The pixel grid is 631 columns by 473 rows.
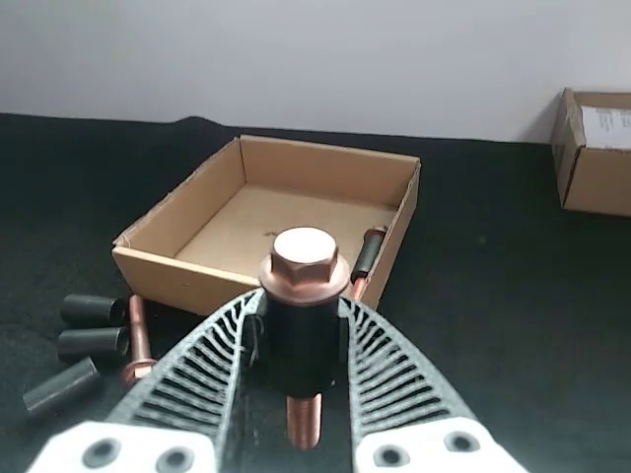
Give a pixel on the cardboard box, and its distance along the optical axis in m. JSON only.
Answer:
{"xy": [176, 265], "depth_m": 0.262}

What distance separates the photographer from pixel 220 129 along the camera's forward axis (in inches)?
20.17

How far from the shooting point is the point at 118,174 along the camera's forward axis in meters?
0.455

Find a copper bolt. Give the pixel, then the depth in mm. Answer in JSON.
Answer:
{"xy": [305, 263], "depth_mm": 100}

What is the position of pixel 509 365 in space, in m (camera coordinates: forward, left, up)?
(0.235, -0.103, -0.070)

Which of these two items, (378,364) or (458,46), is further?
(458,46)

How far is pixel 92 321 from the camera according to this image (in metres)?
0.281

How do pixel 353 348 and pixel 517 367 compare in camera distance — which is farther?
pixel 517 367

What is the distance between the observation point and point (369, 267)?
0.907 ft

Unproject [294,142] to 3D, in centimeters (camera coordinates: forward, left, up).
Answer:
(36.2, 1.4, 7.1)

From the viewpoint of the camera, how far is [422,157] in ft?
1.412

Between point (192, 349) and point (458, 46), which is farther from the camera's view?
point (458, 46)

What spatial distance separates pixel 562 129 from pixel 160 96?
414 millimetres

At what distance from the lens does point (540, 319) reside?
0.257m

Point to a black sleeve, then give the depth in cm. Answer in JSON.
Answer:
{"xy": [299, 345], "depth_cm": 11.1}

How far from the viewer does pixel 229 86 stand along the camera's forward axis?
48.3 cm

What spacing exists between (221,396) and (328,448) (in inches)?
5.67

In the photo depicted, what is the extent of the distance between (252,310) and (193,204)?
0.247 meters

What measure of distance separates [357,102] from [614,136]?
222 mm

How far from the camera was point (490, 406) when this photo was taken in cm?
21.8
